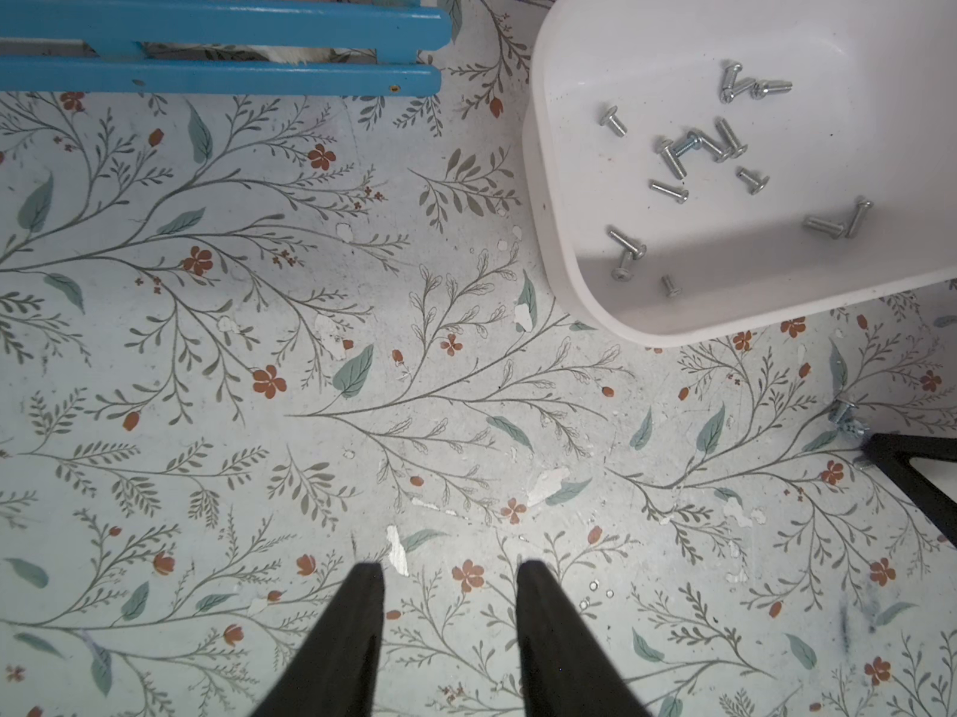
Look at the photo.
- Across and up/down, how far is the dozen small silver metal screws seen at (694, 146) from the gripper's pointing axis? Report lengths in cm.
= right: 14.2, then up: 8.5
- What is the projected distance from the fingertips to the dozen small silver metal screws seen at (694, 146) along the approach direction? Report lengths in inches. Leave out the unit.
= 8.2
